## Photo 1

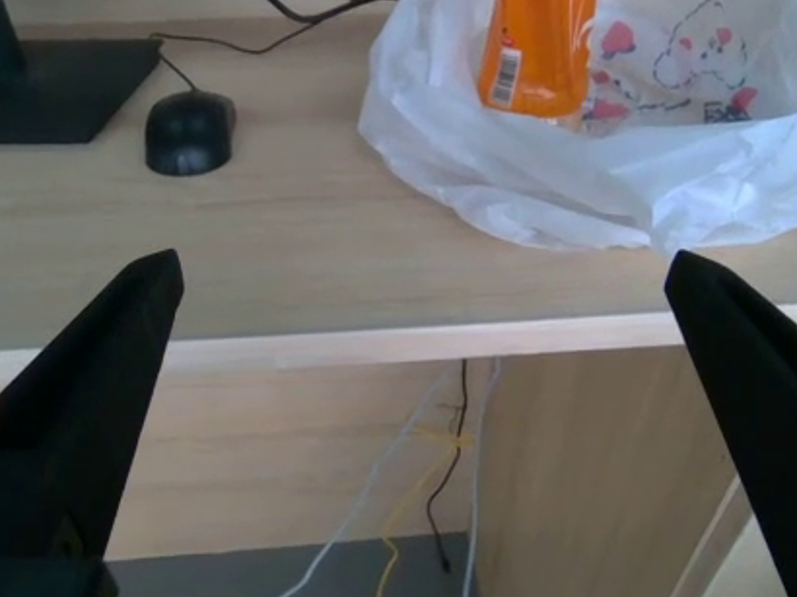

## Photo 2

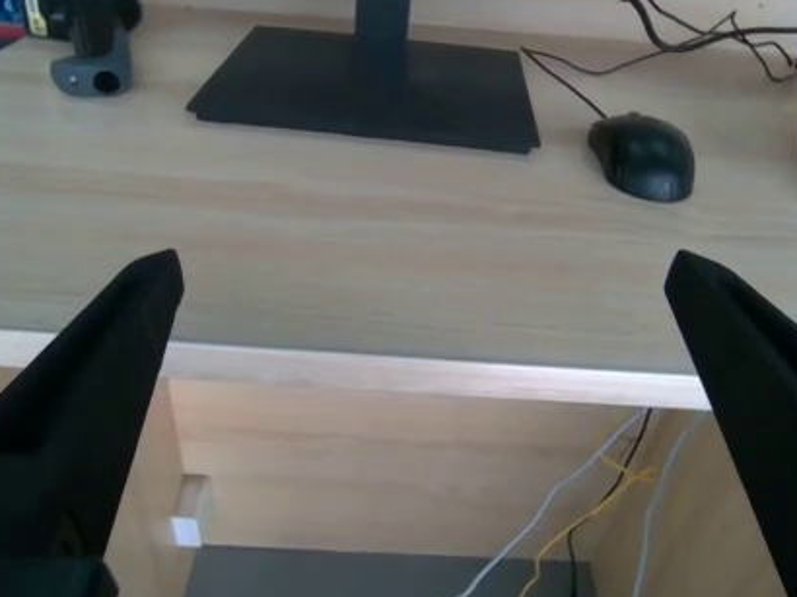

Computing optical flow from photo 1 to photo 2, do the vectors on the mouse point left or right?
right
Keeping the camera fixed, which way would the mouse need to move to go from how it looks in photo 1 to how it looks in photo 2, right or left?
right
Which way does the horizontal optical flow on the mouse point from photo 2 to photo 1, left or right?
left
